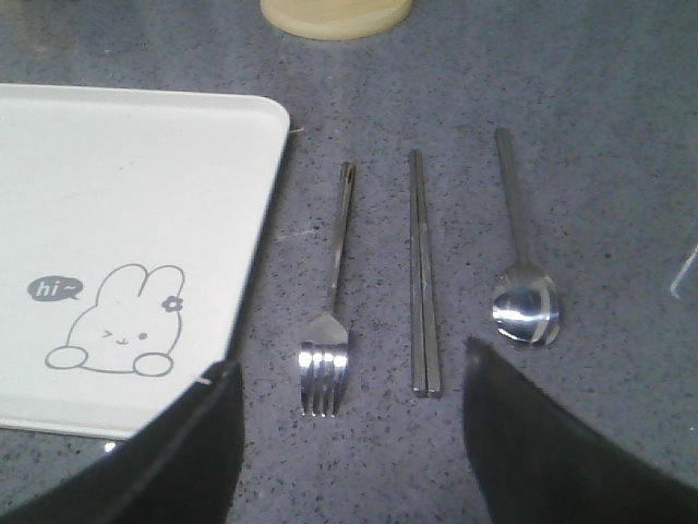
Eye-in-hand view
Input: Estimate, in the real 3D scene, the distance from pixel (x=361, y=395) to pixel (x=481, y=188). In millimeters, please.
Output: Roughly 169 mm.
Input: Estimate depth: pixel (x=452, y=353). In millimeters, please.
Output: Roughly 282 mm.
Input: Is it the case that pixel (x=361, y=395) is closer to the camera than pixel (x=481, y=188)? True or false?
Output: True.
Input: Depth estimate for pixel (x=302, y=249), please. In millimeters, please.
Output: Roughly 330 mm.
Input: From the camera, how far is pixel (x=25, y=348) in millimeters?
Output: Roughly 289 mm.
